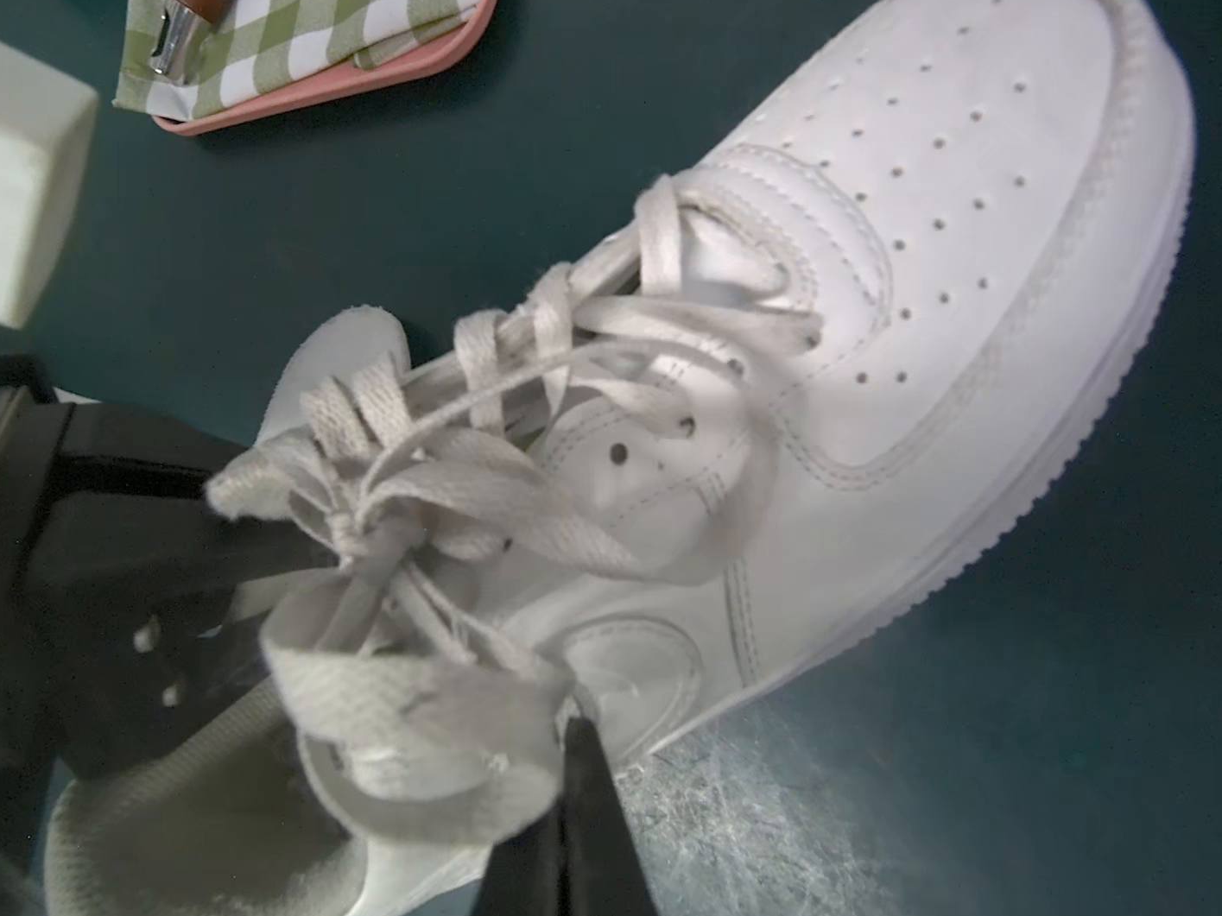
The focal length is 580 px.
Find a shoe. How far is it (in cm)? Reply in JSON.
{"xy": [692, 465], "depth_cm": 12.5}
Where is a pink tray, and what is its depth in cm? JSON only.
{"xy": [335, 84], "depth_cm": 27.0}
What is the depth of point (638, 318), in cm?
12.1
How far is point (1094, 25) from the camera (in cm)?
11.8
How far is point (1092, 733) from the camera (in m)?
0.15
